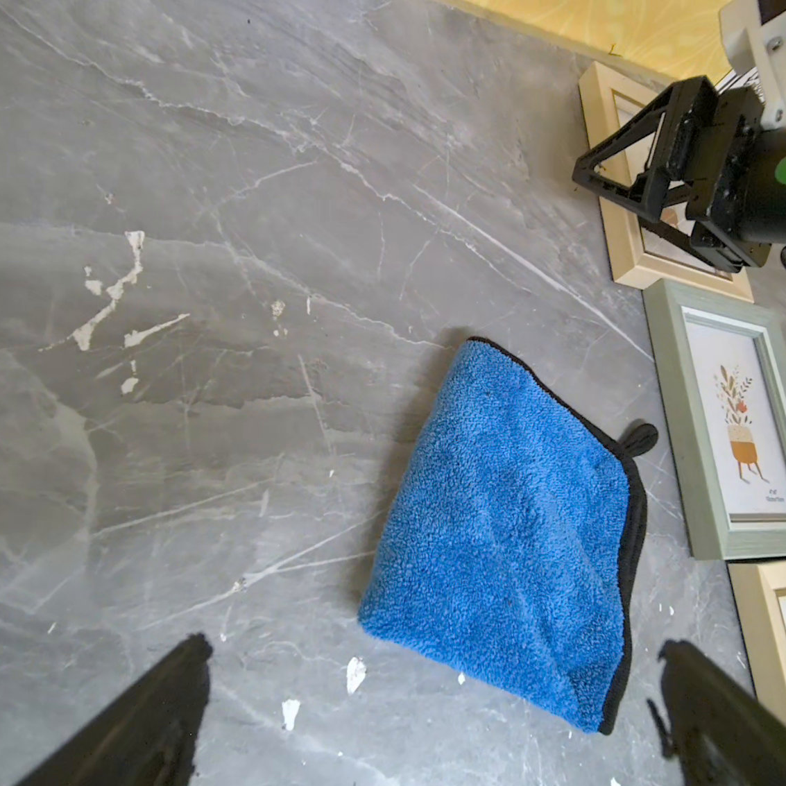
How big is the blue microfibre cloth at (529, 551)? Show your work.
Real span ≈ 14.7 cm
Endpoints: (472, 676), (588, 423)
Apparent span = √((588 − 472)² + (676 − 423)²) = 278 px
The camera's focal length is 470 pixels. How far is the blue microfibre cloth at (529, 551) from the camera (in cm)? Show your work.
Distance = focal length × real span / apparent span = 470 × 14.7 / 278 = 24.9 cm
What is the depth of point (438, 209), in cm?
30.7
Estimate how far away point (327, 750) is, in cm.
19.9
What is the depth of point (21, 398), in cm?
18.7
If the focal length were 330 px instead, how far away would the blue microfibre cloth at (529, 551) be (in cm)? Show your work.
Distance = focal length × real span / apparent span = 330 × 14.7 / 278 = 17.4 cm
